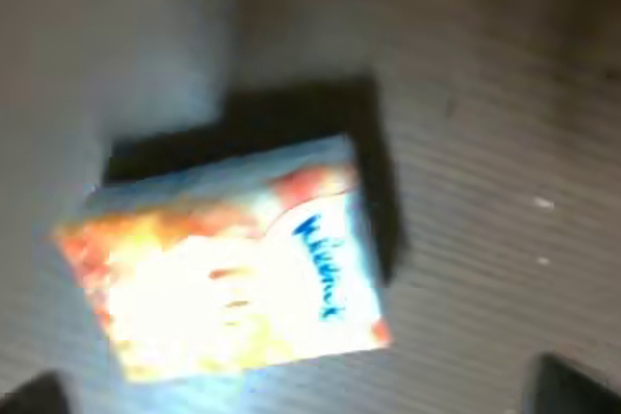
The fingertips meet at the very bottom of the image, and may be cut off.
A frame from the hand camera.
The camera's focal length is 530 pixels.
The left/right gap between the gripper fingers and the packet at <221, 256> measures 0.6 in left.
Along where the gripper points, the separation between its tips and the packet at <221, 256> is 1.5 in.
